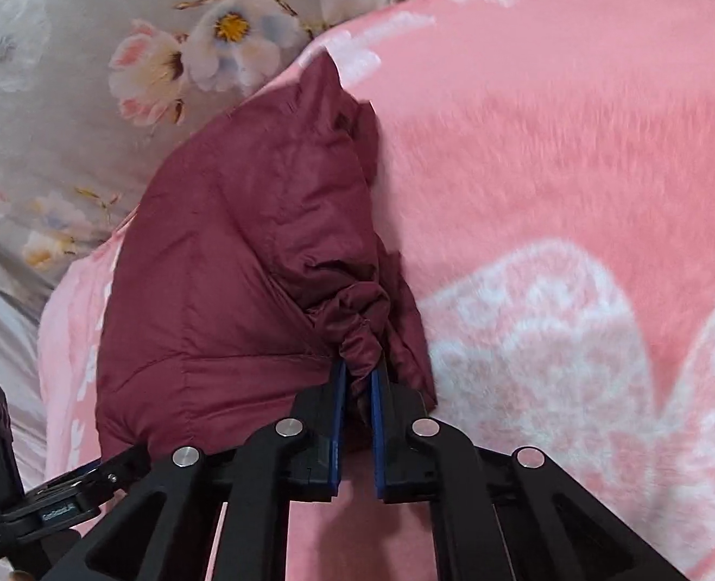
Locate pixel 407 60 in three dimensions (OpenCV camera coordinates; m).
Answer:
(0.053, -0.247, 0.296)

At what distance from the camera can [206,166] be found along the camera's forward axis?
0.623ft

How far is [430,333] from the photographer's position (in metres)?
0.130

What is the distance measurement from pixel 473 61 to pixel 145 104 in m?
0.587

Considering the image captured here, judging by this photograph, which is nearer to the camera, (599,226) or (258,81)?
(599,226)

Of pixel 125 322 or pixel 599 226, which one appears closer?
pixel 599 226

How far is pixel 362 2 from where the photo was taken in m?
0.463

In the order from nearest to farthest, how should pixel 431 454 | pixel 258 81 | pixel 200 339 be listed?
pixel 431 454 → pixel 200 339 → pixel 258 81

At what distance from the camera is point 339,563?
0.096 m

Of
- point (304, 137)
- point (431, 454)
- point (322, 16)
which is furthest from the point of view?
point (322, 16)

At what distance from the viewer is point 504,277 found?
0.123 metres

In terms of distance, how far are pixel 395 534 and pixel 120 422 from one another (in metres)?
0.160

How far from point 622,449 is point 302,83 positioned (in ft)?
0.813

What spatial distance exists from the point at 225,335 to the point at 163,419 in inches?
2.17

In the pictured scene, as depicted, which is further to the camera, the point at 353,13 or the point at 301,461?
the point at 353,13

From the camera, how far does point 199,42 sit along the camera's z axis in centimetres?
43.3

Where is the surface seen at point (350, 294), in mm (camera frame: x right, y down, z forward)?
(-3, 1, 122)

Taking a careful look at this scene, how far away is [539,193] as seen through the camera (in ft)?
0.429

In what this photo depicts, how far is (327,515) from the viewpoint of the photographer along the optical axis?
11.1 centimetres

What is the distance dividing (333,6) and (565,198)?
2.013 ft

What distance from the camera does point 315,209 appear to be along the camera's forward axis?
0.139 meters

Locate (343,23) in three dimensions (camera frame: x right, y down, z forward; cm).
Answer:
(-3.1, -50.9, 49.4)

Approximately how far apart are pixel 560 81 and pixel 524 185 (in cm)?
10.4
